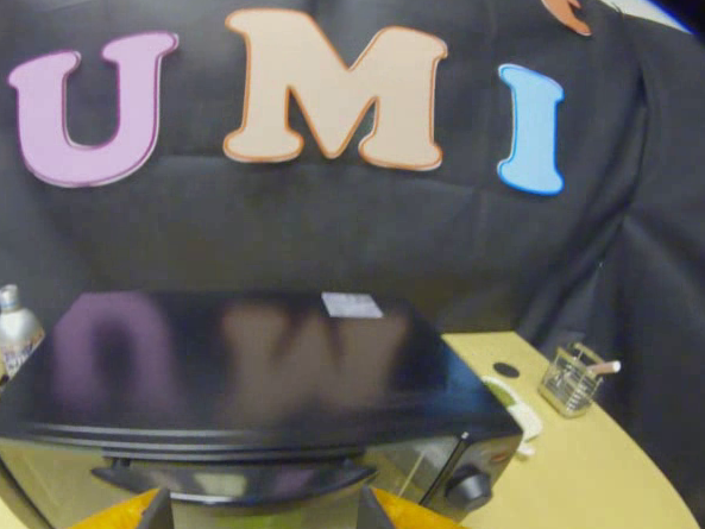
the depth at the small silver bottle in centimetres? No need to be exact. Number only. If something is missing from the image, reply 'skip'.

31

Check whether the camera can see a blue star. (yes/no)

no

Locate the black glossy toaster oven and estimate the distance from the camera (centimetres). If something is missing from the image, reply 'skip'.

(239, 375), 22 centimetres

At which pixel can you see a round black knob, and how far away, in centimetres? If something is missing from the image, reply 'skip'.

(469, 487), 20 centimetres

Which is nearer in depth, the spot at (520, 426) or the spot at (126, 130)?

spot at (520, 426)

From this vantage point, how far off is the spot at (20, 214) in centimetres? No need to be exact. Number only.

48

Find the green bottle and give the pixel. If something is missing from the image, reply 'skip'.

skip

